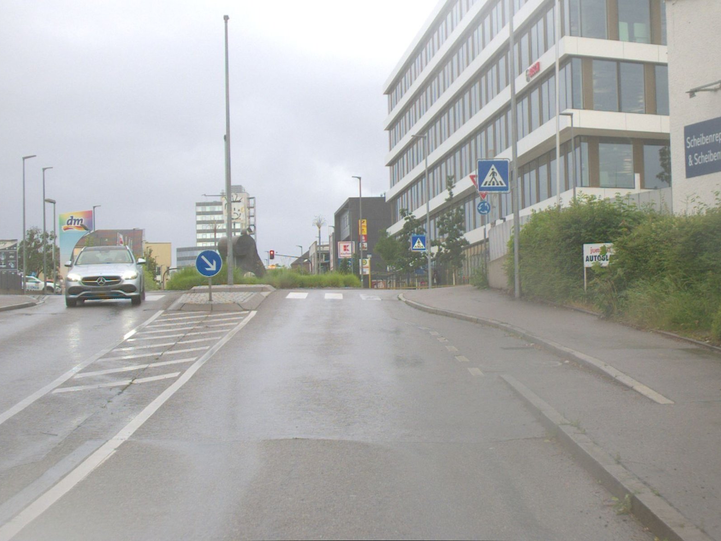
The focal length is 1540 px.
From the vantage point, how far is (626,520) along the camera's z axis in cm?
858

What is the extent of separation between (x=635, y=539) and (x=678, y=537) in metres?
0.68

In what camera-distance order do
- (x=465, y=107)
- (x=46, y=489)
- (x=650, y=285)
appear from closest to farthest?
1. (x=46, y=489)
2. (x=650, y=285)
3. (x=465, y=107)

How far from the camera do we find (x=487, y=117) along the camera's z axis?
36662 mm

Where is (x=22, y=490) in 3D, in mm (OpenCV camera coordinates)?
(-2103, 1360, 9627)

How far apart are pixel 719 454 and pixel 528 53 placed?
88.7 ft

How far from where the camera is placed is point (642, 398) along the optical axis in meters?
13.8

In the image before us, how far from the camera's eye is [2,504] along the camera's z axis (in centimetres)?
923

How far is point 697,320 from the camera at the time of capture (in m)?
21.3

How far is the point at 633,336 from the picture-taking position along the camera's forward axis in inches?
841

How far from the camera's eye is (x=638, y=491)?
350 inches

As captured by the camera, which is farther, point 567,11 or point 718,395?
point 567,11

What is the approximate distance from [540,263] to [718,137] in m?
6.93

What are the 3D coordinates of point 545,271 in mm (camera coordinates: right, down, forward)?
(4111, 27, 34274)

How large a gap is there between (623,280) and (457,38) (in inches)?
487

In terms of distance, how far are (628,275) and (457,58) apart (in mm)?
12072

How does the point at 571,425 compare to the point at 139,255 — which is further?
the point at 139,255

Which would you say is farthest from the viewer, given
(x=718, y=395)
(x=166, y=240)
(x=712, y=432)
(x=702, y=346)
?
(x=166, y=240)

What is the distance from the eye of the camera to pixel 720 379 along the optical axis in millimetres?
14726

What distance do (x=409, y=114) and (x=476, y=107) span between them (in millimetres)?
1591

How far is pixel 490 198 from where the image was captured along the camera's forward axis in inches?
1763

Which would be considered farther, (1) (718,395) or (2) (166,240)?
(2) (166,240)

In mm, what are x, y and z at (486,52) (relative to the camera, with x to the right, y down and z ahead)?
(2976, -5095, 36373)
